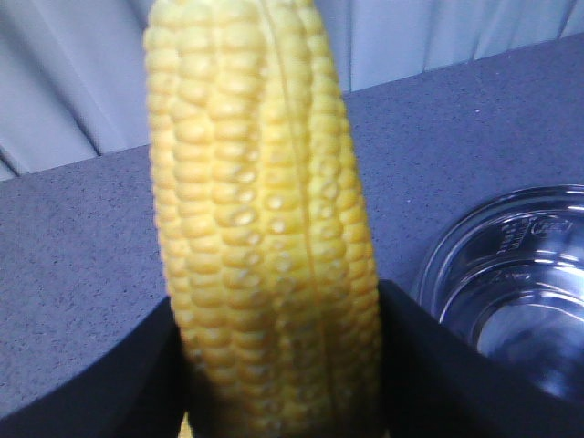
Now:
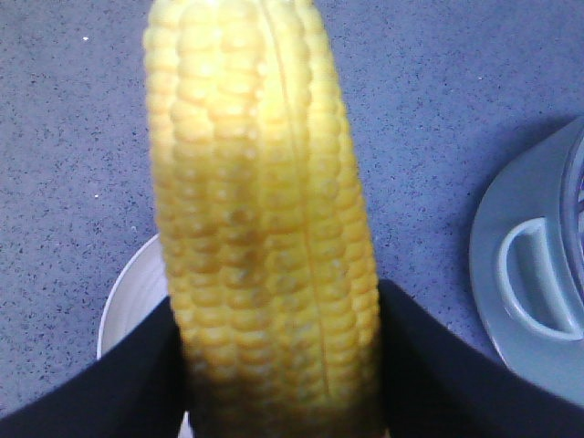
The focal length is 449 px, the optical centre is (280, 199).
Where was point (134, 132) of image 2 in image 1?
[124, 290]
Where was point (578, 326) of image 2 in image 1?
hidden
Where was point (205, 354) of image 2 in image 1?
moved
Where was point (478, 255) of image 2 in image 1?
hidden
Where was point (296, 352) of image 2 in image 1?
moved
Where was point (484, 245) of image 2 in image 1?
hidden
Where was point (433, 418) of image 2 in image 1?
on the gripper
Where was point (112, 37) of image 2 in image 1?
[113, 219]
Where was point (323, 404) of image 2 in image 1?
moved
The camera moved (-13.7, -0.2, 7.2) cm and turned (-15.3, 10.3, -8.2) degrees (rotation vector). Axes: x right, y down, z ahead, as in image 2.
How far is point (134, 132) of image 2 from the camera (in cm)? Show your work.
Same point in image 1: (124, 290)
Lens distortion: small
Corrected for the turn = (124, 290) rotated by (15.3, -10.3, 8.2) degrees = (25, 141)
Shift in x = 25 - 134 = -109 px
Pixels from centre = 25 - 280 = -255 px
Depth = (focal length * move right - pixels from centre * move ahead) / shift = (449 * (-13.7) - (-255) * 7.2) / (-109) = (-6151.3 - (-1836)) / (-109) = -4315.3 / (-109) = 39.6 cm
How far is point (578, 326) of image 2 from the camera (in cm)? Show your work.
Same point in image 1: hidden, so can't triangulate
Estimated depth ≈ 25.4 cm
